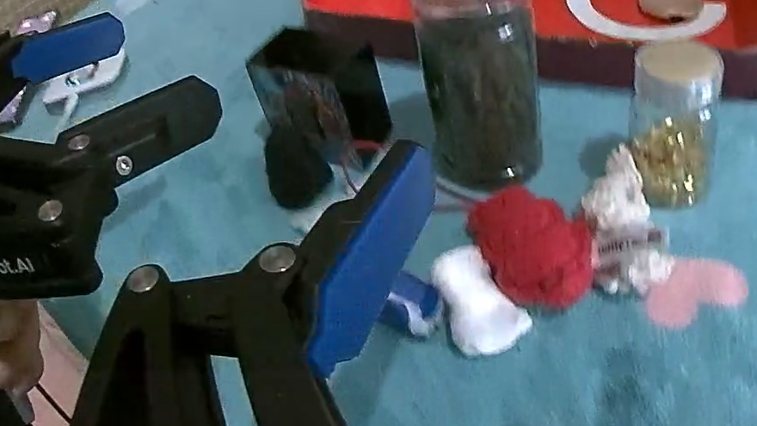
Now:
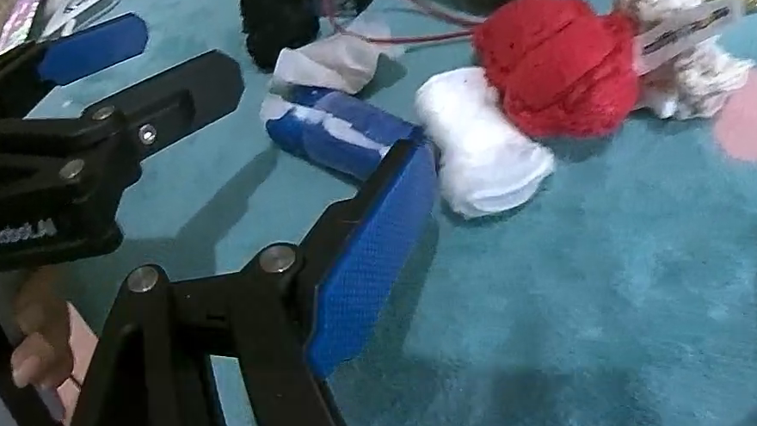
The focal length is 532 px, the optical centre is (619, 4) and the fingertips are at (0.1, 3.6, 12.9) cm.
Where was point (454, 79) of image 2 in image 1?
[459, 256]
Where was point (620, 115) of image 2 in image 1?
[579, 294]
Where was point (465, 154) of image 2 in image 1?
[468, 312]
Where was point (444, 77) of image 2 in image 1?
[451, 253]
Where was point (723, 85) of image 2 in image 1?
[653, 277]
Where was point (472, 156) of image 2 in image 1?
[473, 314]
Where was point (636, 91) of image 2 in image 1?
[591, 278]
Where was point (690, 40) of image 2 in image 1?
[631, 250]
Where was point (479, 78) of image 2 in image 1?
[477, 256]
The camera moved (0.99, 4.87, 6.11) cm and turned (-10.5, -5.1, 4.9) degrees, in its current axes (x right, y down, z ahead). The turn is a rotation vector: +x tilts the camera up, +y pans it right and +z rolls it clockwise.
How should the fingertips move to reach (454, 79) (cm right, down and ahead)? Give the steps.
Match in image 1: (459, 256)
Lens distortion: too large to triangulate
Depth ≈ 15.3 cm
Right of the camera ≈ -5.0 cm
Down from the camera ≈ 2.2 cm
Offset = (right, down, depth) - fingertips = (-5.0, 2.2, 15.3) - (0.1, 3.6, 12.9) = (-5.1, -1.4, 2.4) cm
Would the fingertips close on that exact spot? no
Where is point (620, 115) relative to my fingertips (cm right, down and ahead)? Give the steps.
Match in image 1: (579, 294)
Lens distortion: too large to triangulate
Depth ≈ 14.6 cm
Right of the camera = (x - centre x) × depth / focal length = (620 - 619) × 14.6 / 532 = 0.0 cm
Down from the camera = (y - centre y) × depth / focal length = (115 - 4) × 14.6 / 532 = 3.0 cm
Offset = (right, down, depth) - fingertips = (0.0, 3.0, 14.6) - (0.1, 3.6, 12.9) = (-0.1, -0.6, 1.7) cm
Would the fingertips close on that exact spot? no
